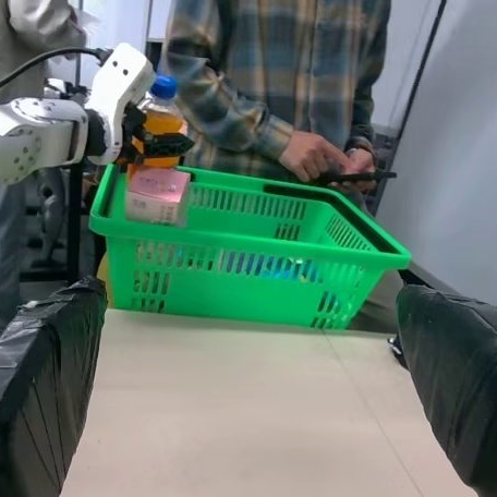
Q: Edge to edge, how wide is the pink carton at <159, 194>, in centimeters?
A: about 7.4 cm
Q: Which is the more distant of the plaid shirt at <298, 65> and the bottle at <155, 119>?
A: the plaid shirt
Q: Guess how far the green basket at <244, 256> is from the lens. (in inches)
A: about 21.3 in
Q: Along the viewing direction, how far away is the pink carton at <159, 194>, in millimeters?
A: about 498 mm
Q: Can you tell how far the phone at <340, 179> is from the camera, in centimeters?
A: about 84.5 cm
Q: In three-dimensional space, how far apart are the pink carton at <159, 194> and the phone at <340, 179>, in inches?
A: about 18.8 in
